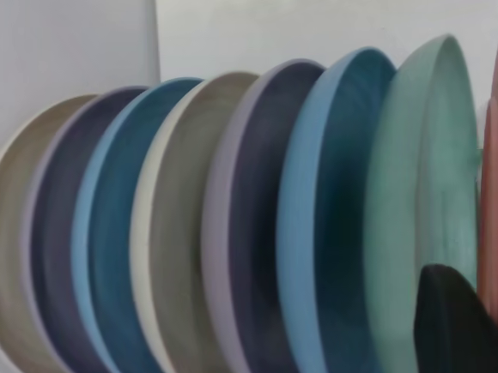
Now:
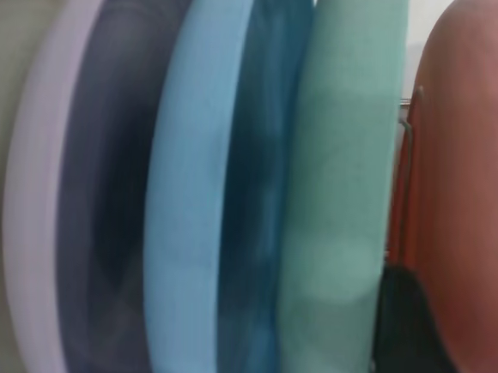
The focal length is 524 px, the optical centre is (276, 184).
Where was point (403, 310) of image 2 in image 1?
on the gripper
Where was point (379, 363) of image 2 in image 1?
on the gripper
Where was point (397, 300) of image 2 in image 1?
on the gripper
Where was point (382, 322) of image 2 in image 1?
on the gripper
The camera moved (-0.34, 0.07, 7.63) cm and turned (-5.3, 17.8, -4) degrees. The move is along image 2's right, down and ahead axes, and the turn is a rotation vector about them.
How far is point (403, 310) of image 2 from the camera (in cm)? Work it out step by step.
Match in image 1: it moves with the camera, so can't triangulate
Depth by eye ≈ 10.3 cm
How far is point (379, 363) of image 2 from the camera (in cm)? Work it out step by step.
Match in image 1: it moves with the camera, so can't triangulate
Depth by eye ≈ 8.8 cm
